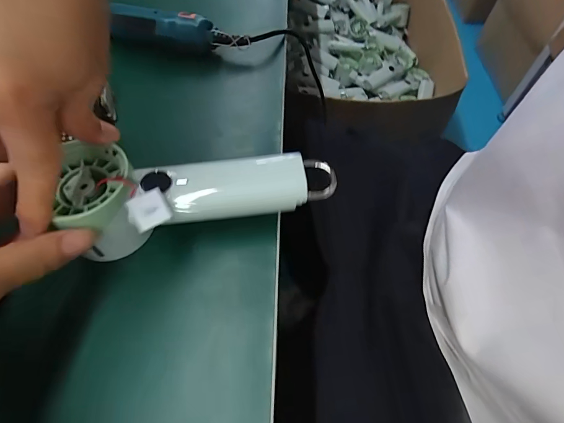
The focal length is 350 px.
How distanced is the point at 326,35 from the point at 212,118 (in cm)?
85.6

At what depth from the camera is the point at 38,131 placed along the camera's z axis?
0.155m

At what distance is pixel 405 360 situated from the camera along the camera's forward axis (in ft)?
1.118

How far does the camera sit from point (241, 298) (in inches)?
9.26

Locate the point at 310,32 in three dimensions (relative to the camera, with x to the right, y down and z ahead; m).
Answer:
(0.092, -0.571, 1.118)

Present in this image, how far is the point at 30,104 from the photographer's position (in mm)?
145

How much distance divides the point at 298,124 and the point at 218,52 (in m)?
0.473

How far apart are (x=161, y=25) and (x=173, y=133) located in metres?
0.135

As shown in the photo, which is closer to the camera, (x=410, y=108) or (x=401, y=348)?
(x=401, y=348)

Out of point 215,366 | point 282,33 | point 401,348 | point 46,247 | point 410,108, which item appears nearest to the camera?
point 46,247

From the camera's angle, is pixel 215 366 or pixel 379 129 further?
pixel 379 129

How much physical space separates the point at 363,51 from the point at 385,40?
0.448ft

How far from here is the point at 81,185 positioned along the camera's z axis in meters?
0.227

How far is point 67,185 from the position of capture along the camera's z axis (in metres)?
0.225

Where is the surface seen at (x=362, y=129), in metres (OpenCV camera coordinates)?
(0.191, -0.194, 0.835)

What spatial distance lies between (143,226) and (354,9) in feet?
4.028

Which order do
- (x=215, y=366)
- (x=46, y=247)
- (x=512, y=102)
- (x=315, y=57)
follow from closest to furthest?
(x=46, y=247)
(x=215, y=366)
(x=315, y=57)
(x=512, y=102)

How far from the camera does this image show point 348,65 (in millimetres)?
1100

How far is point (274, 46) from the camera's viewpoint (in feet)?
1.235

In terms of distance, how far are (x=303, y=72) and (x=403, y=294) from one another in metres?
0.796

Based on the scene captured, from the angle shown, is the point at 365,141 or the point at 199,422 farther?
the point at 365,141

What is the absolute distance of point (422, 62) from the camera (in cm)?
135.4

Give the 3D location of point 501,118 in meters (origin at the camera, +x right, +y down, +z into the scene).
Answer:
(0.868, -0.369, 1.385)
